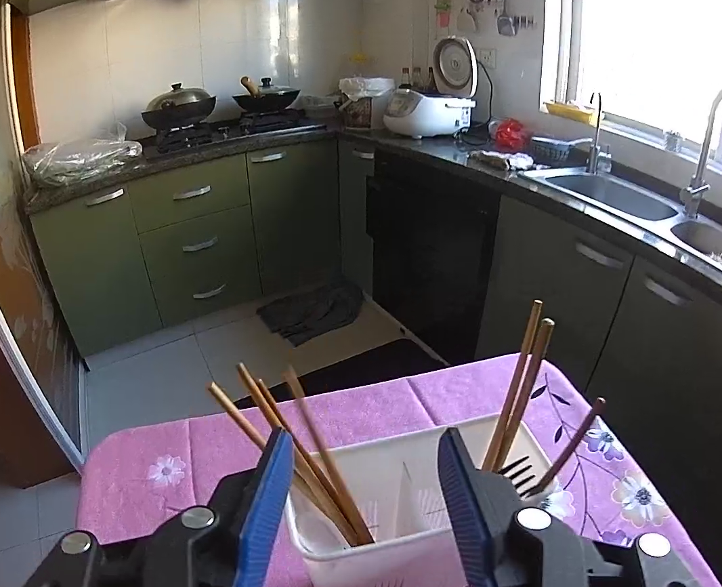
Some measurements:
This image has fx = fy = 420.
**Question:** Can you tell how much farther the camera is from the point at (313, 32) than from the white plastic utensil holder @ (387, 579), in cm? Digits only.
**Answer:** 171.0

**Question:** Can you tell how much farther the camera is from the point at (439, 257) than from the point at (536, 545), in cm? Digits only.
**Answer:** 125.2

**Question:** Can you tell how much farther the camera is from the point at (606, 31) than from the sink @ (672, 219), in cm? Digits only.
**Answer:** 29.7

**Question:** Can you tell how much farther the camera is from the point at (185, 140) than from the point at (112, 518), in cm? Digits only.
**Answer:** 123.4

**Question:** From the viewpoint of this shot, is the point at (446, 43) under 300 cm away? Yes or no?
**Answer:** Yes

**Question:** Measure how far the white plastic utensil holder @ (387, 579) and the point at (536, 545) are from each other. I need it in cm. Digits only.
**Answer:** 18.3

